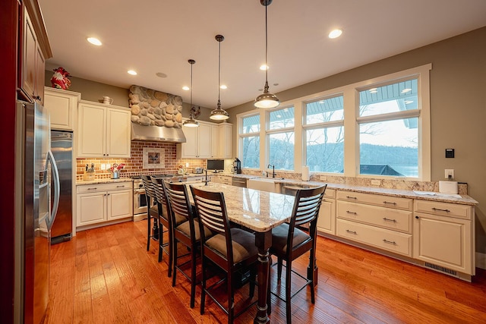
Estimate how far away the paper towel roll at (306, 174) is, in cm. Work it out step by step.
Opposite edges: (306, 165), (305, 181)
Actual size ≈ 32.2 cm
Size in the image = sqrt((306 - 305)^2 + (181 - 165)^2) = 16 px
Focal length ≈ 190 px
Distance from the camera = focal length * actual size / size in the image = 190 * 32.2 / 16 = 382.4 cm
